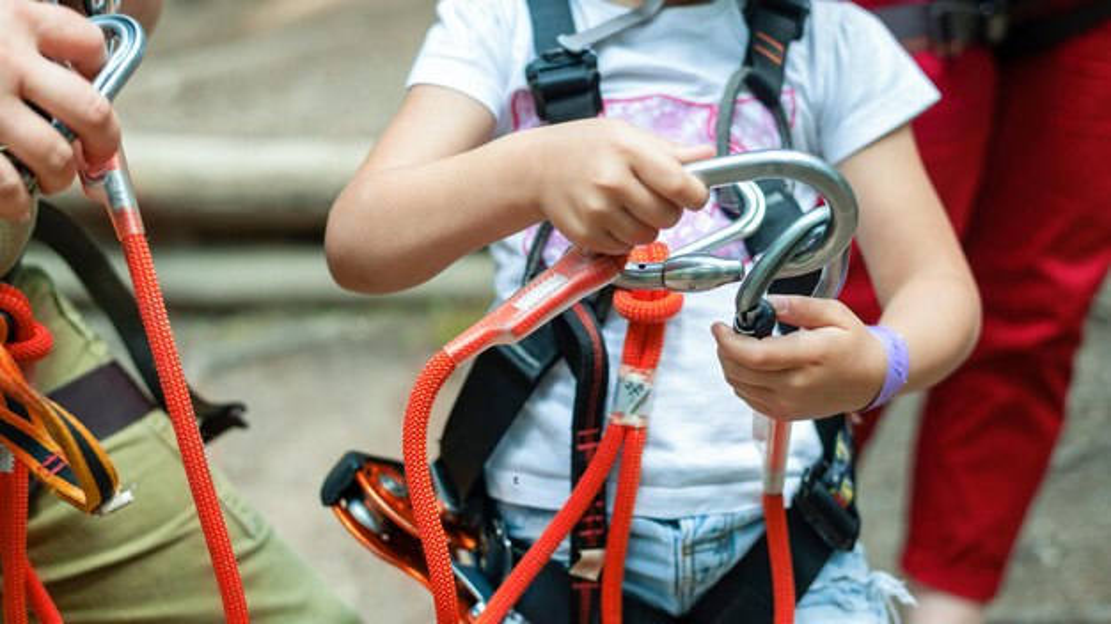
To grasp the silver carabiner at 748,224, the gripper must open about 0.09 meters.
Side to side, the width of the rope knot at 648,298 is about 0.04 meters.
The object referred to as the silver carabiner at 748,224 is roughly 0.14 meters long.
The purple wristband at 893,364 and the rope knot at 648,298 sit about 0.15 meters from each other.
